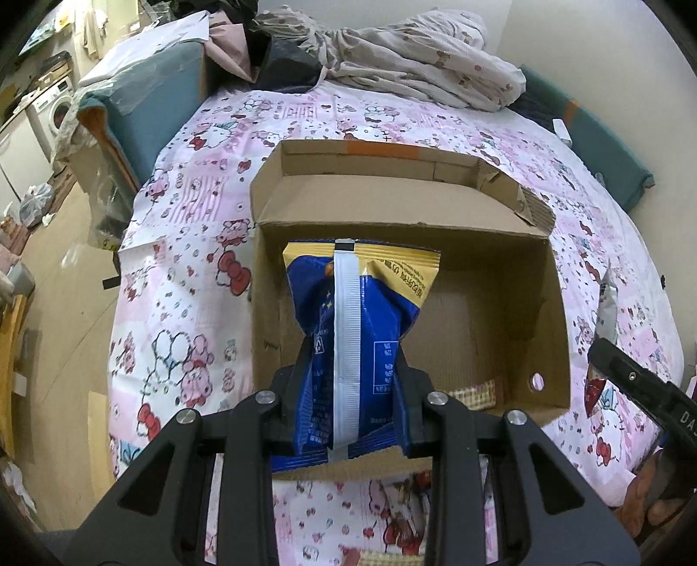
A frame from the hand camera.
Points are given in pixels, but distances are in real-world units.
(1) Quick check: how far is the spot at pixel (532, 398) from the spot at pixel (412, 178)? Tell me briefly.
Solution: I get 0.326 m.
(2) Checking: how far is the spot at pixel (174, 423) from the spot at pixel (383, 236)? Tell me briefly.
Solution: roughly 0.186 m
(3) What's the as-the-crow-flies distance from the spot at pixel (318, 394) to the spot at pixel (369, 94)? Tell me briefly.
Solution: They're about 0.835 m apart.
(4) How much more remote from the camera is the spot at pixel (532, 398) than the spot at pixel (174, 423)? Tell me briefly.
Solution: Looks like 0.174 m.
(5) What distance is the spot at pixel (412, 178) from the camera at? Tell me briefly.
Solution: Maybe 0.352 m.
